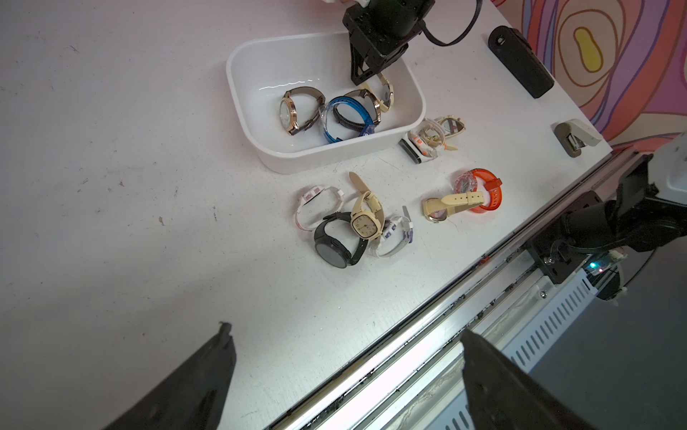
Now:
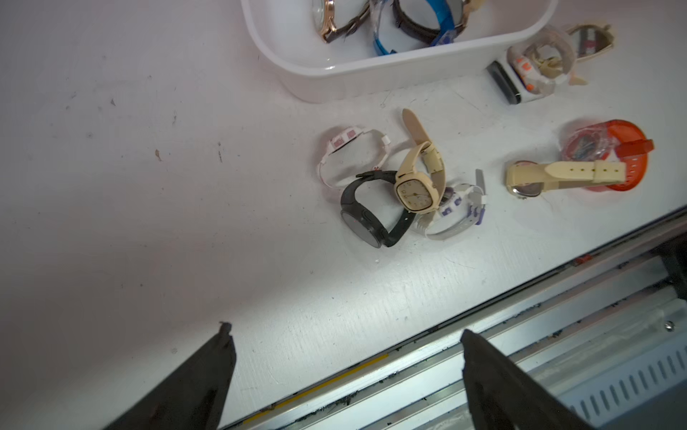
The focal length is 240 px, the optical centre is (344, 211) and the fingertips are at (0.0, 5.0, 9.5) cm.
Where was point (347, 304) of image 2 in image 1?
[326, 319]
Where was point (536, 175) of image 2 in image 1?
[439, 205]
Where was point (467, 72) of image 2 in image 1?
[386, 147]
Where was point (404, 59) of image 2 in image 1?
[345, 144]
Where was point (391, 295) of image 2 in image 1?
[359, 306]
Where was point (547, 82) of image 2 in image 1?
[432, 150]
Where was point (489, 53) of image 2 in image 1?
[397, 135]
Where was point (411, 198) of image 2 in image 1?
[363, 229]
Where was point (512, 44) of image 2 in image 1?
[409, 129]
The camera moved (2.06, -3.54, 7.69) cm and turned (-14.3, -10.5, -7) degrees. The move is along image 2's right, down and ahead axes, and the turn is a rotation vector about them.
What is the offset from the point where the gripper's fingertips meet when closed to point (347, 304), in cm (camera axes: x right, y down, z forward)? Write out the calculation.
In image 1: (326, 319)
Lens distortion: small
Corrected for the turn = (326, 319) rotated by (14.3, 10.5, 7) degrees = (361, 253)
Shift in y = 253 - 304 = -51 px
Pixels from centre = 253 - 211 = 42 px
Depth = (focal length * move down - pixels from centre * move ahead) / shift = (240 * (-3.54) - 42 * 7.69) / (-51) = (-849.6 - 322.98) / (-51) = -1172.58 / (-51) = 23.0 cm
Right of the camera ~ 0.3 cm
Down from the camera ~ 8.3 cm
Offset = (right, down, depth) - fingertips = (0.3, 8.3, 23.0) - (0.0, 5.0, 9.5) = (0.3, 3.3, 13.5) cm
Is that point where the fingertips would close? no
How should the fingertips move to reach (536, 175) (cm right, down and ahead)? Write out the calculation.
In image 1: (439, 205)
Lens distortion: small
Corrected for the turn = (439, 205) rotated by (14.3, 10.5, 7) degrees = (503, 156)
Shift in x = 503 - 536 = -33 px
Pixels from centre = 503 - 344 = 159 px
Depth = (focal length * move right - pixels from centre * move ahead) / shift = (240 * 2.06 - 159 * 7.69) / (-33) = (494.4 - 1222.71) / (-33) = -728.31 / (-33) = 22.1 cm
Right of the camera ~ 17.7 cm
Down from the camera ~ -3.1 cm
Offset = (right, down, depth) - fingertips = (17.7, -3.1, 22.1) - (0.0, 5.0, 9.5) = (17.7, -8.1, 12.6) cm
Is that point where the fingertips would close? no
